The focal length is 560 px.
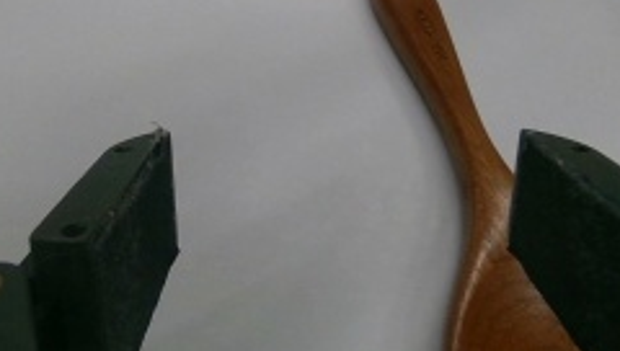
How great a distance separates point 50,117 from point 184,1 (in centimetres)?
6.7

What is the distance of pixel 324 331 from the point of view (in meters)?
0.153

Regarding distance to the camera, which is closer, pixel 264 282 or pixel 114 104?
pixel 264 282

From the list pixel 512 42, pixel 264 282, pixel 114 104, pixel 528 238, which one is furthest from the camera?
pixel 512 42

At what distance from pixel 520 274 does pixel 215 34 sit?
0.418ft

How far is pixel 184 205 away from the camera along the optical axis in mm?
165

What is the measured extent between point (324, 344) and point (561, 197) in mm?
83

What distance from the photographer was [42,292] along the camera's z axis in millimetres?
69

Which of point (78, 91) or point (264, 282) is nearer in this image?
point (264, 282)

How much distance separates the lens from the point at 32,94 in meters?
0.175

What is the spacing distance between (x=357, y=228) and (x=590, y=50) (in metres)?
0.130

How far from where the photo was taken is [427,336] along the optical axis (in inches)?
6.16

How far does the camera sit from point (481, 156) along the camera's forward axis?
0.174m

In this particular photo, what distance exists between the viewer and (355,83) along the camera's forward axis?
0.647 ft

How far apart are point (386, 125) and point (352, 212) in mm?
36

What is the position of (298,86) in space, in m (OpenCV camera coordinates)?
(-0.004, -0.031, 0.193)

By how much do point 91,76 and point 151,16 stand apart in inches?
1.31

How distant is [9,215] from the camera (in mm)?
155

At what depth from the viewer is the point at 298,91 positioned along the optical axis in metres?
0.192

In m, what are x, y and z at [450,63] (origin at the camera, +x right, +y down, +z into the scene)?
(0.048, -0.038, 0.191)

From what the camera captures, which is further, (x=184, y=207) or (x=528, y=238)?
(x=184, y=207)

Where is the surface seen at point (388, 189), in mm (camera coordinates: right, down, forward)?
(24, 4, 178)

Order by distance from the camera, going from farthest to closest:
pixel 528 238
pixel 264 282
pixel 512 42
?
pixel 512 42 → pixel 264 282 → pixel 528 238
